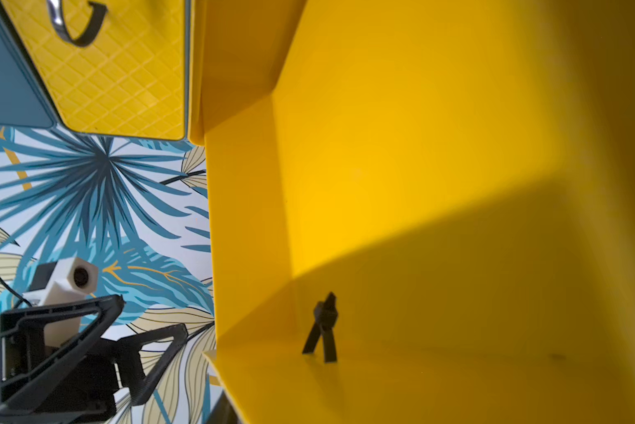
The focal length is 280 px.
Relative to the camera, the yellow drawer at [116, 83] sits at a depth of 14.9 centimetres.
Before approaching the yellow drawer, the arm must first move 9.0 centimetres to the left and 9.1 centimetres up.
